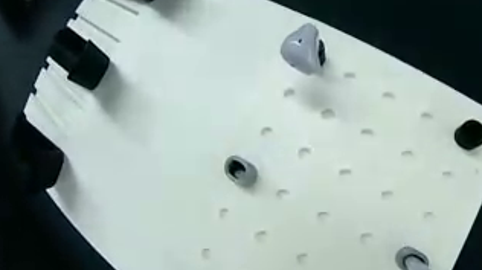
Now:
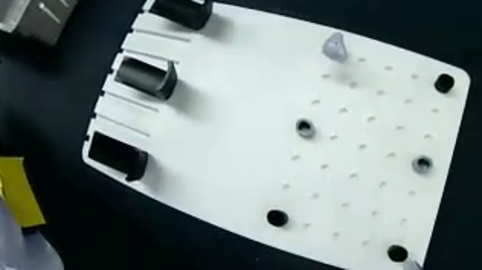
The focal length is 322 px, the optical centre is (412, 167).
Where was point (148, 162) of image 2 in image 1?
[63, 168]
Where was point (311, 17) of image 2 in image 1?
[295, 4]
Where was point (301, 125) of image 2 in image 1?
[234, 166]
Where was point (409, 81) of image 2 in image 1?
[416, 122]
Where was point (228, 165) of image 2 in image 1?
[140, 199]
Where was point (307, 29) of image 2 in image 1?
[281, 19]
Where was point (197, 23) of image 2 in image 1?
out of view
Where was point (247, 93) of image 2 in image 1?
[180, 101]
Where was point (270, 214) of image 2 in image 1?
out of view
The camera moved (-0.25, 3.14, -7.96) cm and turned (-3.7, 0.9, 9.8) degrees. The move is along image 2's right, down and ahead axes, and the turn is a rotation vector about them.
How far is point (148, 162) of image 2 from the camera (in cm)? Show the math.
Match in image 1: (63, 168)
Lens distortion: too large to triangulate
Depth by eye ~ 17.8 cm
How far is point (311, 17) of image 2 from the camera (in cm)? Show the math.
Match in image 1: (295, 4)
Lens distortion: too large to triangulate
Depth by eye ~ 22.2 cm
